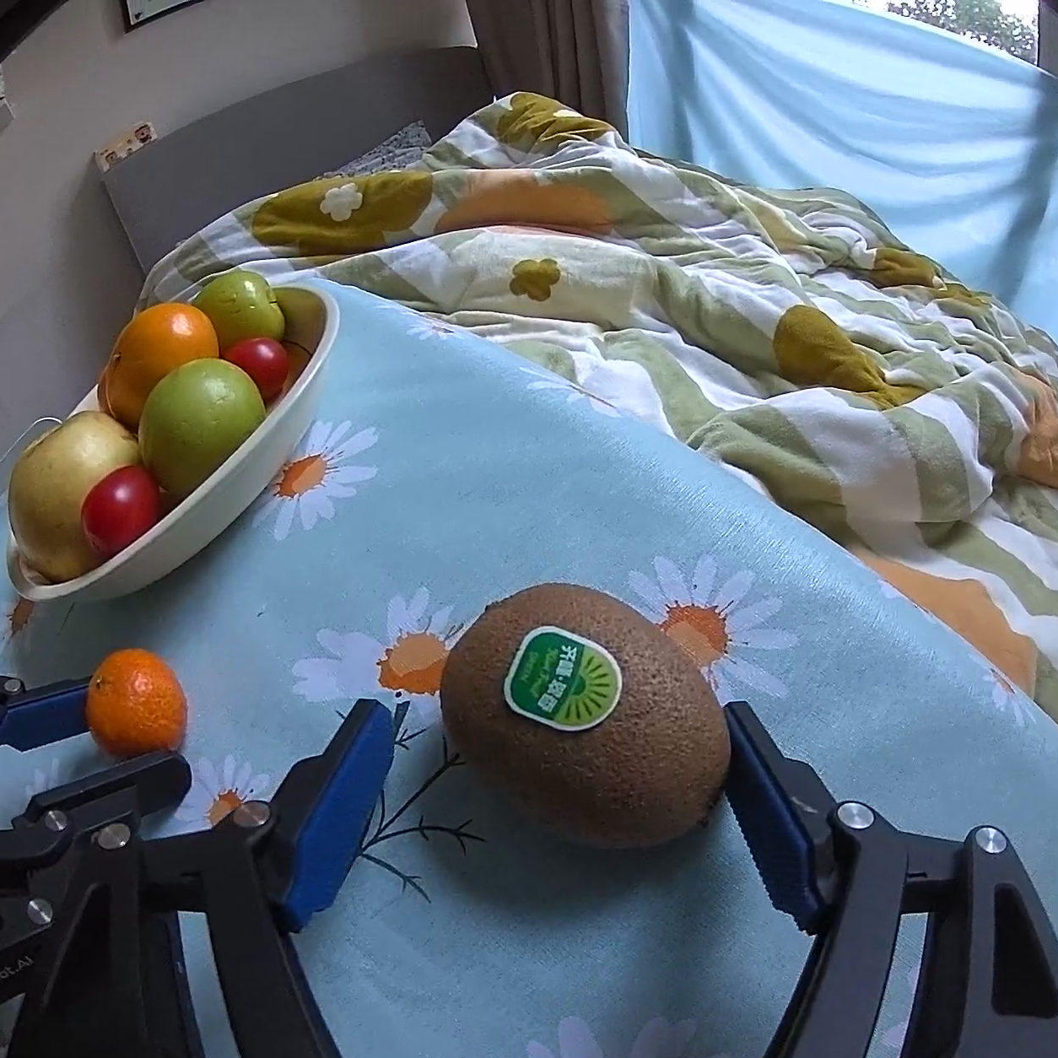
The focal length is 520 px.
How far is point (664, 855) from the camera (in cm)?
10.6
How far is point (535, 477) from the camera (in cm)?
17.1
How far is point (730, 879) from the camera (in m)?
0.101
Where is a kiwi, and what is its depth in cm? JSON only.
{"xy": [569, 699], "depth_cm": 9.2}
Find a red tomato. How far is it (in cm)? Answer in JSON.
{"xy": [118, 512], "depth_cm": 12.3}
